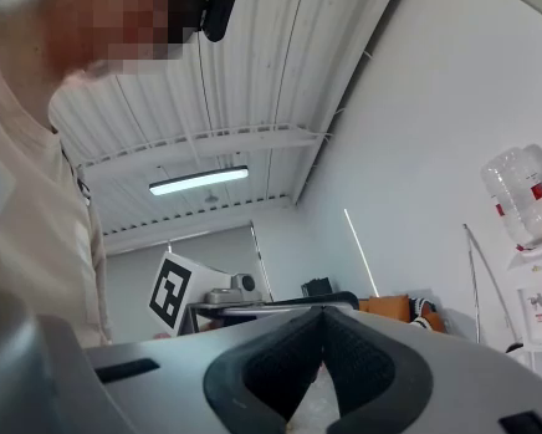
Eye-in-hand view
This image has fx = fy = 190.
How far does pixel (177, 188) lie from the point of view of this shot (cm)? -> about 223.4 centimeters
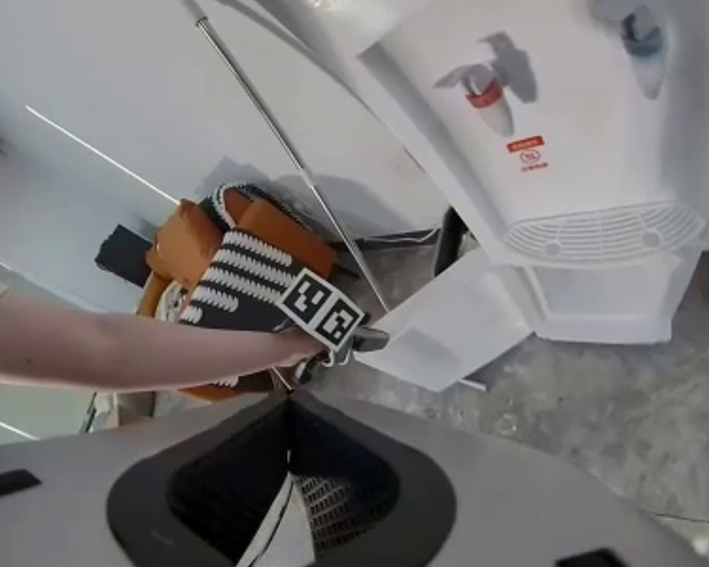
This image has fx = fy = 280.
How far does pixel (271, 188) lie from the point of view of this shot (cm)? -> about 97.4 centimeters
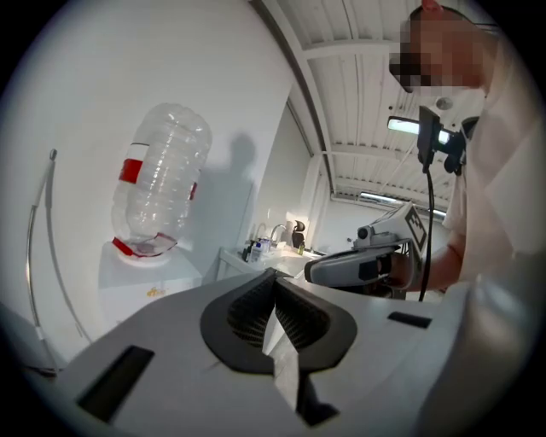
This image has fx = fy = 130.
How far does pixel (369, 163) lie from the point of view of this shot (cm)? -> about 264.7 centimeters
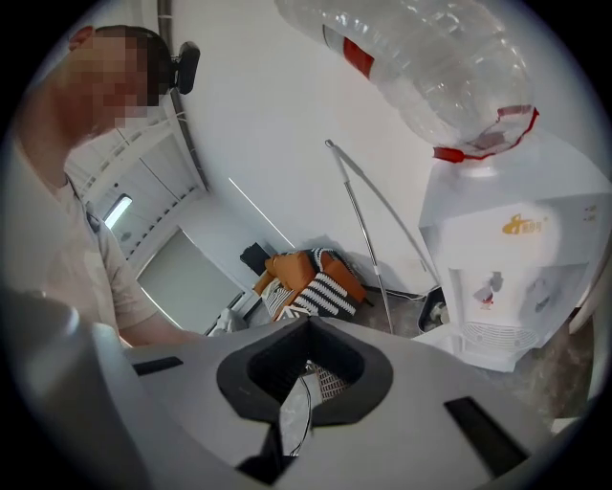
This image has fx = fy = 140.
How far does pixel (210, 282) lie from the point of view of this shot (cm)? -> about 275.5 centimeters
